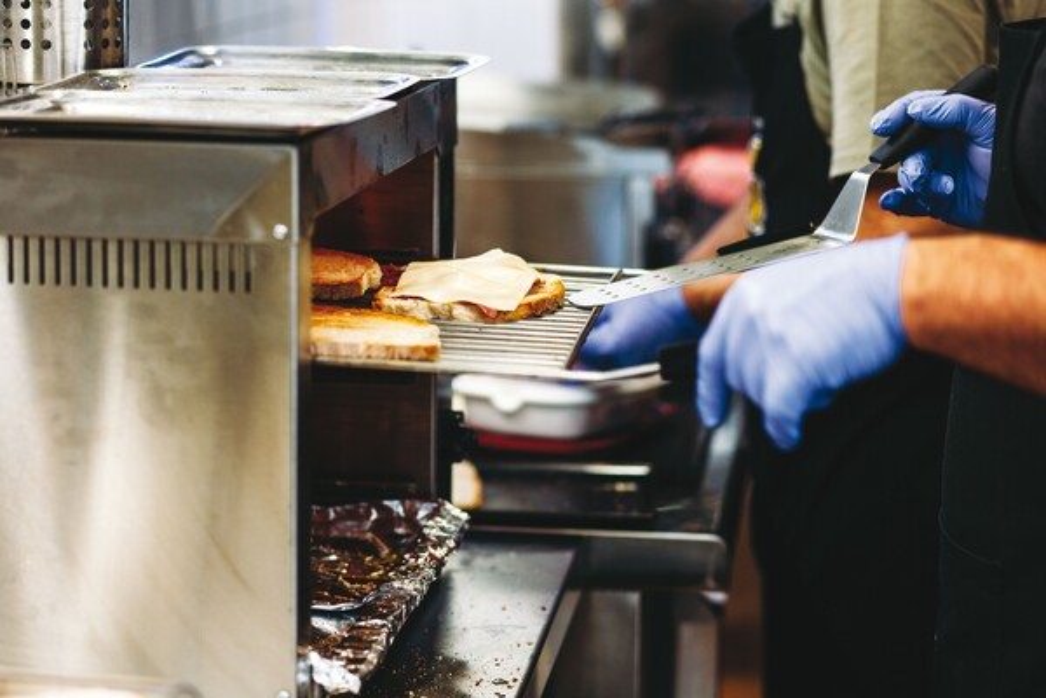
The blue latex glove @ (802, 334) and the stainless steel pot @ (553, 173): which of them is farther from the lens? The stainless steel pot.
Length of the straight line joining the sandwich on tray @ (473, 290) and the stainless steel pot @ (553, 173), in feet? A rough figure will do. 5ft.
